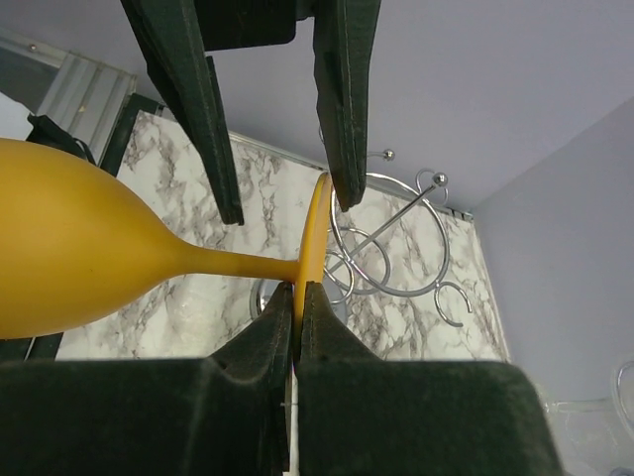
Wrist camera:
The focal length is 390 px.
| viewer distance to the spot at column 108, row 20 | 54 cm |
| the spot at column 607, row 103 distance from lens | 66 cm |
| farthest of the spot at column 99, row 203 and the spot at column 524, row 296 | The spot at column 524, row 296 |
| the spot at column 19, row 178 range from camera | 12 cm |
